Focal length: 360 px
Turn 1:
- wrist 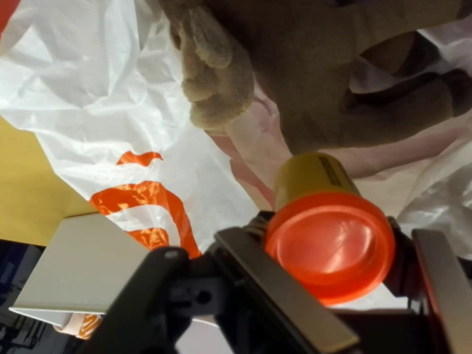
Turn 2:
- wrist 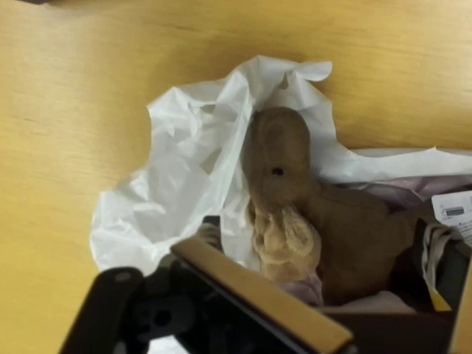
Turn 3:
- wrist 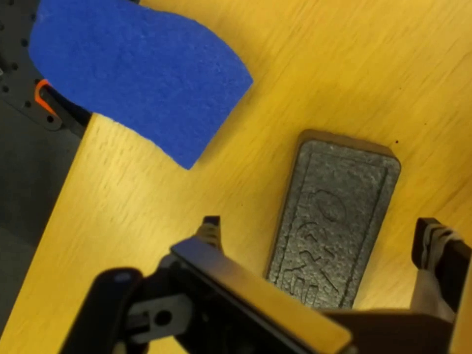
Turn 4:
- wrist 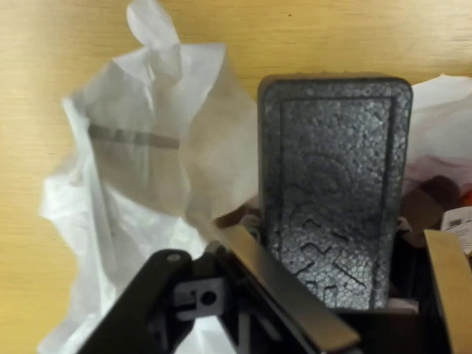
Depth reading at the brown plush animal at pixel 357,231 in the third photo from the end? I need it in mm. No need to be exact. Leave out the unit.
236
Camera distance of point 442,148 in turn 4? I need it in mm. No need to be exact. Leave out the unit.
274
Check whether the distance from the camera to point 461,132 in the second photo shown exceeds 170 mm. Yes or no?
yes
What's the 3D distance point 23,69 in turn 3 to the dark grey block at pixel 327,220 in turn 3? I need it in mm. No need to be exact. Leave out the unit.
331
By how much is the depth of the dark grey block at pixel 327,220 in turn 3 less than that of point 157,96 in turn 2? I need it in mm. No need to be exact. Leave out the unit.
112
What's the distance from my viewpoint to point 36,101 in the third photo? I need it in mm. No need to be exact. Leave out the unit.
359
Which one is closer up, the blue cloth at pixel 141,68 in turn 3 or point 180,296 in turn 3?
point 180,296 in turn 3
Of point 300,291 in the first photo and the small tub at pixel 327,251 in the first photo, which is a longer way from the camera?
small tub at pixel 327,251 in the first photo
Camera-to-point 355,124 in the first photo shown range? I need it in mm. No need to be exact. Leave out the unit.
244
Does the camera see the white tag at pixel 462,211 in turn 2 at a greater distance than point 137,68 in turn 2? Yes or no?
no
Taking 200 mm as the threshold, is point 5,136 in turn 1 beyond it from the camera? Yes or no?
yes
